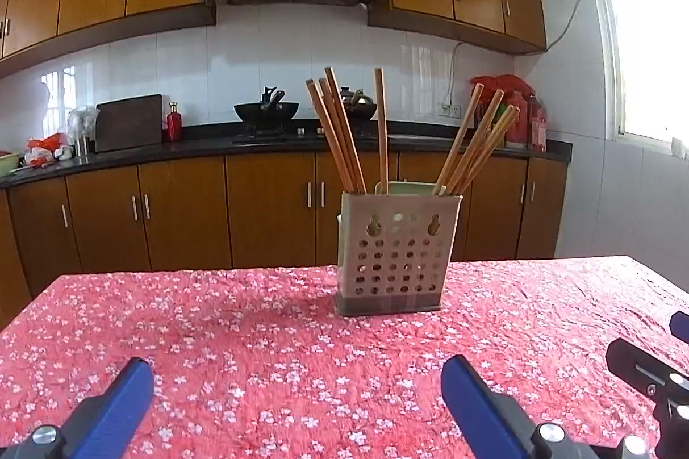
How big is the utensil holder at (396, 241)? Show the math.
Real size ≈ 15.6 cm
Opposite edges: (397, 312), (401, 183)
Size in pixels = √((401 − 397)² + (312 − 183)²) = 129 px
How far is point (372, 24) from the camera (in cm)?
169.1
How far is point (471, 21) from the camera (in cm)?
142.5
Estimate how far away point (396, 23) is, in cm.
161.8
